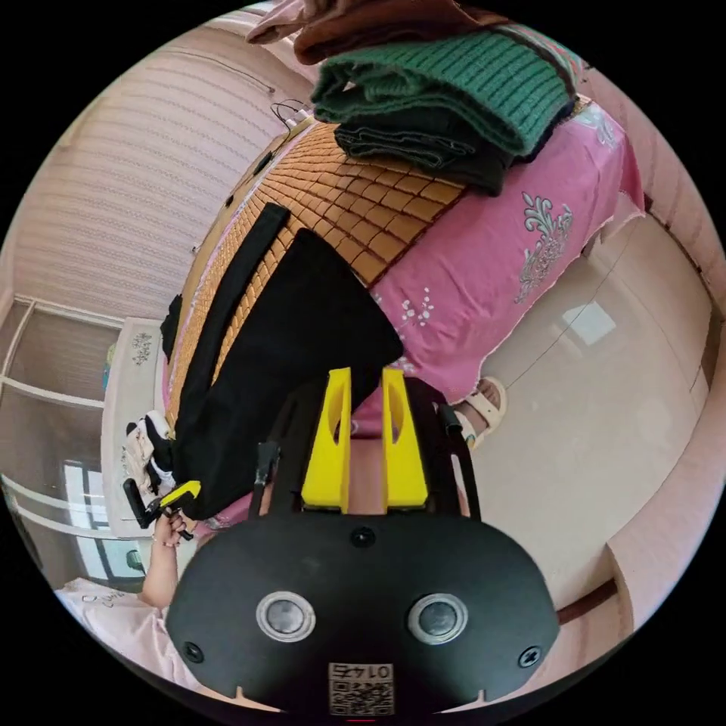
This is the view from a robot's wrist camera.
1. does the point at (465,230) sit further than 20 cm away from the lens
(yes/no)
no
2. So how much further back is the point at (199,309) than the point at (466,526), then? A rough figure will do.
Roughly 62 cm.
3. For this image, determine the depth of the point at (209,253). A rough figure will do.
The camera is 84 cm from the point at (209,253).
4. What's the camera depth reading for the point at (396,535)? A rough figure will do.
I'd say 4 cm.
